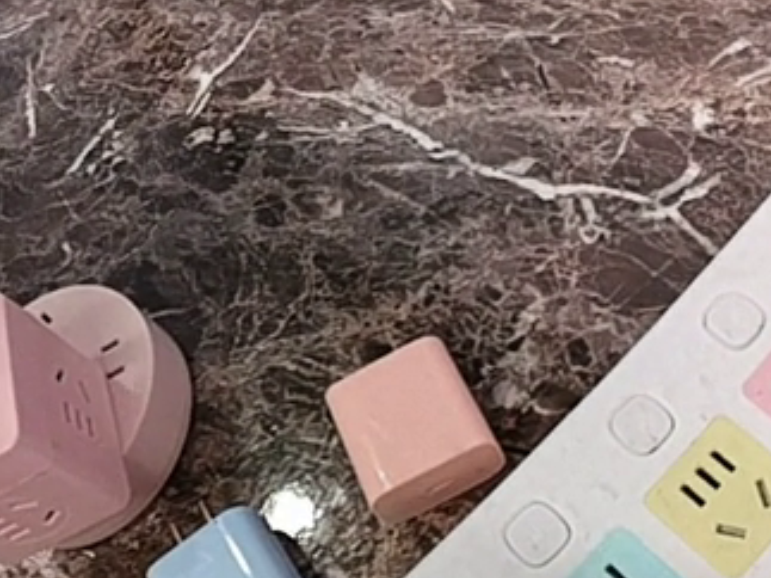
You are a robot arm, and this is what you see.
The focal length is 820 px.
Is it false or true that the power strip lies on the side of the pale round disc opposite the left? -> True.
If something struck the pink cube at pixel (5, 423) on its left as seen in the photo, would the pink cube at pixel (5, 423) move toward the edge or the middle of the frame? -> The middle.
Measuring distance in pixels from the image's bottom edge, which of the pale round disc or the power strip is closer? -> The power strip.
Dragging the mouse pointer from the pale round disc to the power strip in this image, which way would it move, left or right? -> Right.
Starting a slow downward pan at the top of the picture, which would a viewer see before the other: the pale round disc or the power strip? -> The pale round disc.
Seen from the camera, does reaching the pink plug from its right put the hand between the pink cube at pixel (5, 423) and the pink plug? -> No.
